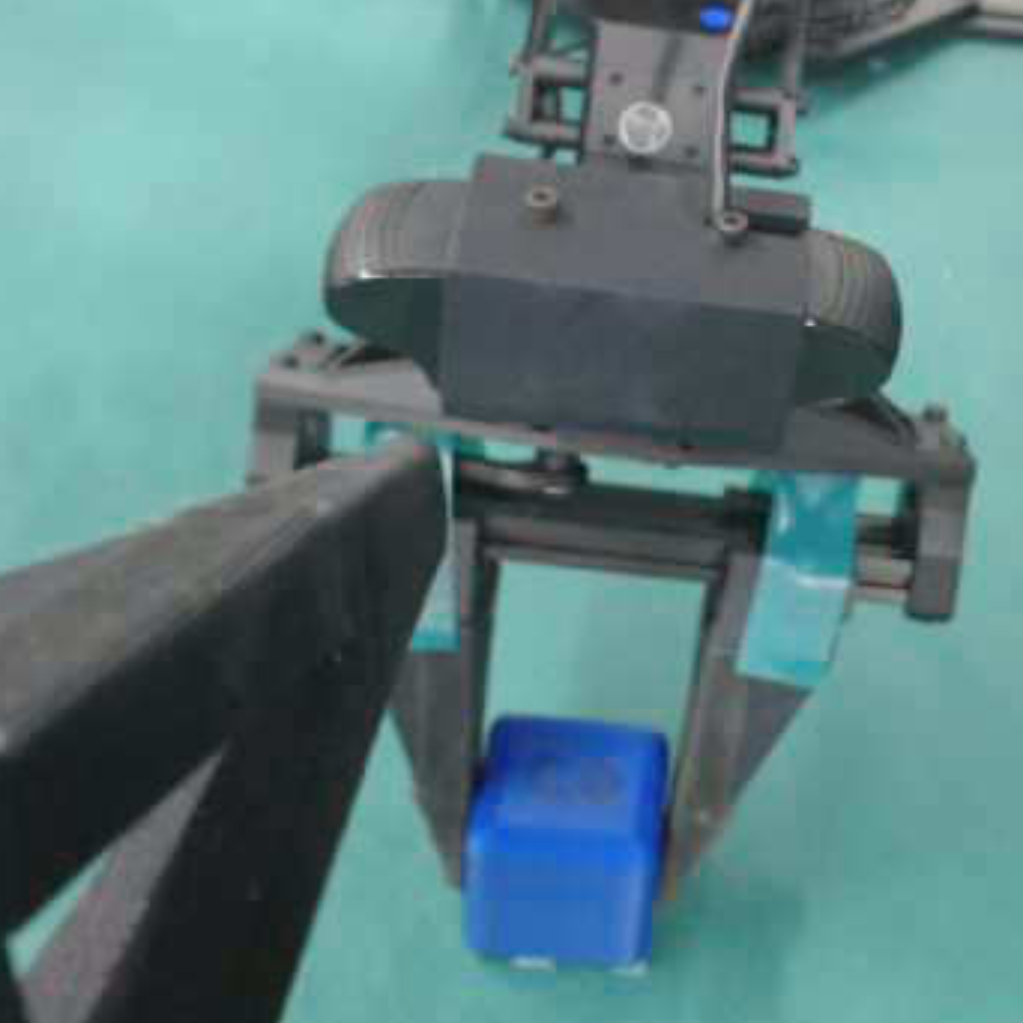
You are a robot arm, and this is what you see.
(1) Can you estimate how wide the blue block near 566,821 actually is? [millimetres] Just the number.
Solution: 34
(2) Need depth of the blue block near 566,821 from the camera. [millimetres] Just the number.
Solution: 348
